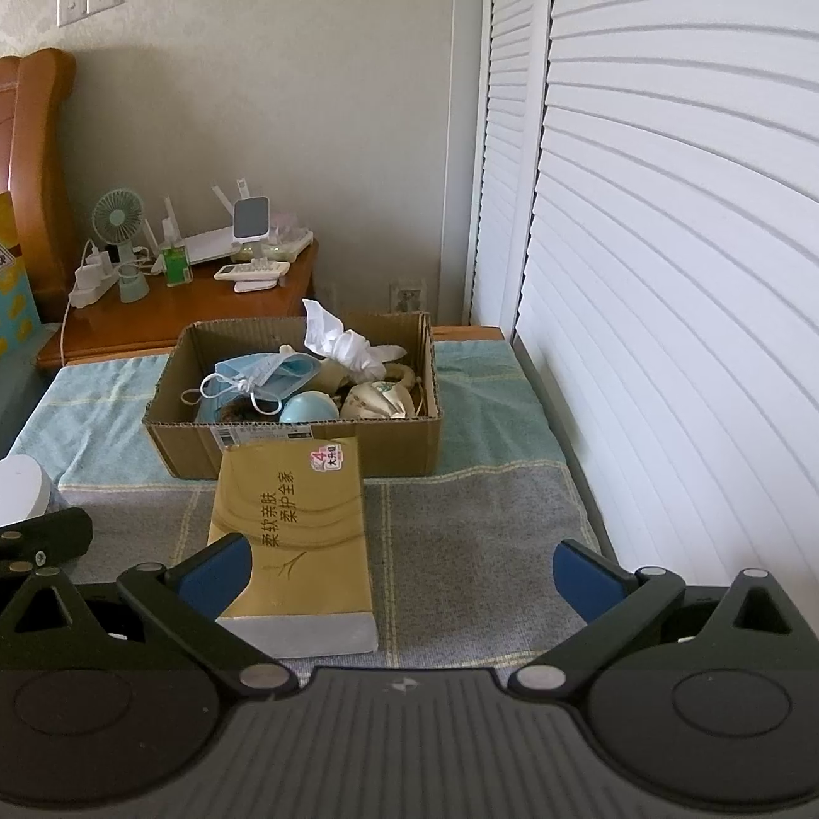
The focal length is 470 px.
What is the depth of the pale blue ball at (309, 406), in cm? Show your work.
Physical span ≈ 4.0 cm
Endpoints: (283, 409), (334, 404)
Apparent span = √((334 − 283)² + (409 − 404)²) = 51 px
Distance = focal length × physical span ÷ apparent span = 470 × 4.0 ÷ 51 = 36.9 cm
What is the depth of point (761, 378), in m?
0.169
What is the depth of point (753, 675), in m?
0.046
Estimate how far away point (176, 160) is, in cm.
78.3
